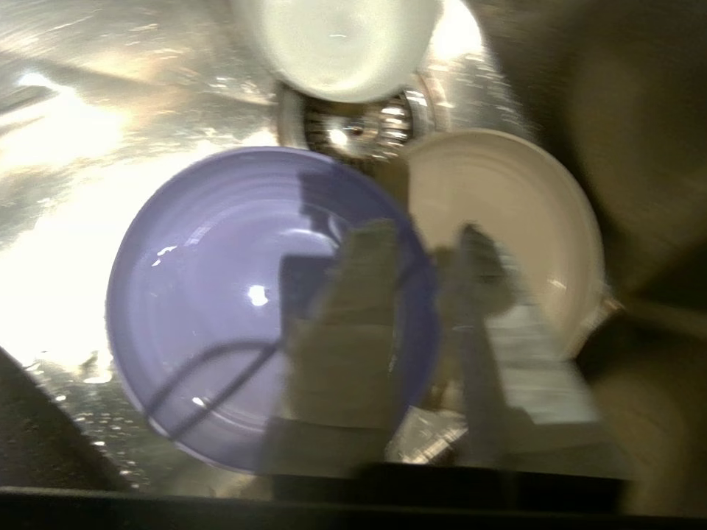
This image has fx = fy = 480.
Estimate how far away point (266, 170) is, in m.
0.262
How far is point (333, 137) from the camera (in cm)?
30.7
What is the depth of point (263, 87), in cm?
32.2
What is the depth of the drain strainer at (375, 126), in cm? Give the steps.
Physical size: about 10.1 cm
Edges: (280, 133), (432, 123)
Size in pixels = sqrt((432 - 280)^2 + (133 - 123)^2) = 152 px
Depth = focal length * physical size / size in pixels = 480 * 10.1 / 152 = 31.9 cm
